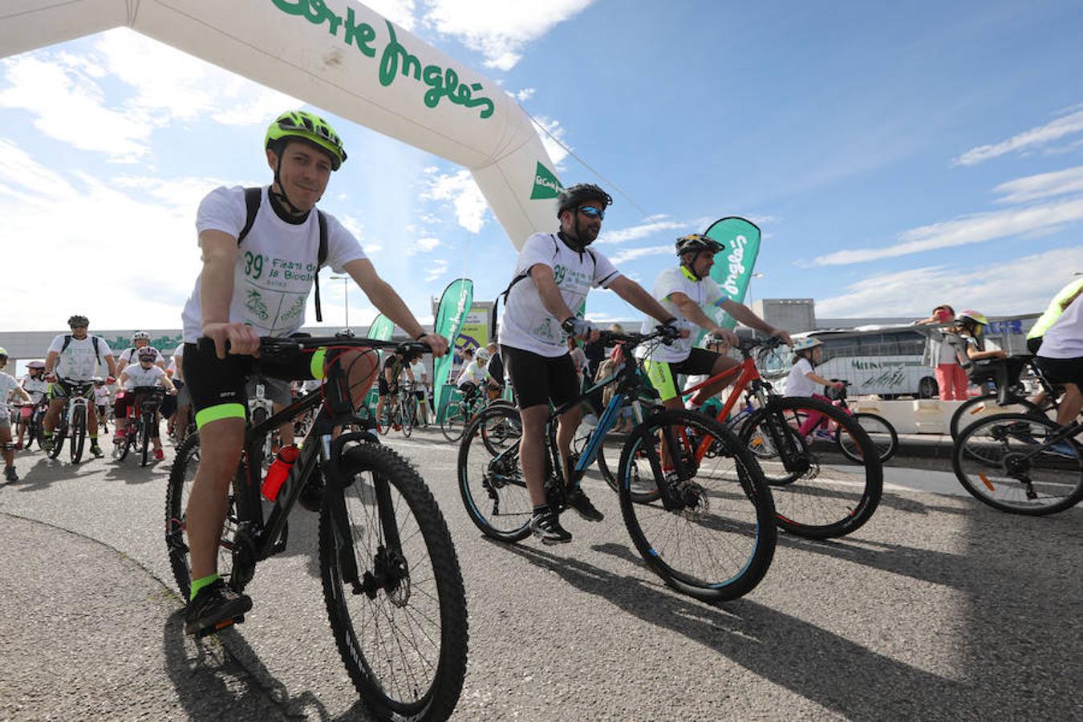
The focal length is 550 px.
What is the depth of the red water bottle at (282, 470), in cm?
206.1
